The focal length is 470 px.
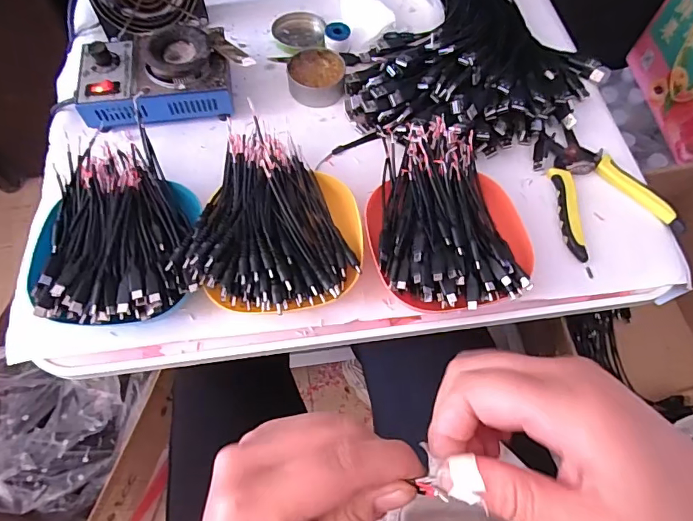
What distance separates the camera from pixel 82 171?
1.375ft

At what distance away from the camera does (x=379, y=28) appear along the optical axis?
0.545 m

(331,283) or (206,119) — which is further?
(206,119)

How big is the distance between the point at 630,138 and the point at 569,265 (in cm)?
61.9

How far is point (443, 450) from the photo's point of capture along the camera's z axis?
192 millimetres

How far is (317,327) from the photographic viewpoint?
15.80 inches

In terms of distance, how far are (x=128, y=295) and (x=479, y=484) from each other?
0.288 meters

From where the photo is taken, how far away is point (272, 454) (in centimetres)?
19.1

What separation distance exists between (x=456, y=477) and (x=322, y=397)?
710 millimetres

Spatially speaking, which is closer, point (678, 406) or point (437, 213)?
point (437, 213)

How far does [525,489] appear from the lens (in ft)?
0.580

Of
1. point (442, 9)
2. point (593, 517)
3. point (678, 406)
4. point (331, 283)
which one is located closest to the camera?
point (593, 517)

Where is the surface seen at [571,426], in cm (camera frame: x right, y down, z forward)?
(8.1, 5.9, 16.8)

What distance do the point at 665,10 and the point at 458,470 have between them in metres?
0.990

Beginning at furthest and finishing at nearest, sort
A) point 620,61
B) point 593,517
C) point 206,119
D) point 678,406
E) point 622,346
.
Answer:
1. point 620,61
2. point 622,346
3. point 678,406
4. point 206,119
5. point 593,517

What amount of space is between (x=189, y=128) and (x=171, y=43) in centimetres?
8.4

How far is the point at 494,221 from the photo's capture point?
1.426ft

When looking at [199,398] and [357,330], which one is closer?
[357,330]

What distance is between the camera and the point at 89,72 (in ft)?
1.573

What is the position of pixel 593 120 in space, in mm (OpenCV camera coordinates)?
(269, -152, 509)

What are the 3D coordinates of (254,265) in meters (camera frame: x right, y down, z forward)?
(-0.073, 0.004, 0.372)

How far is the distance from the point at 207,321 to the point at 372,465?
0.842ft

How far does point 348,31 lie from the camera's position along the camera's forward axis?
0.541 m
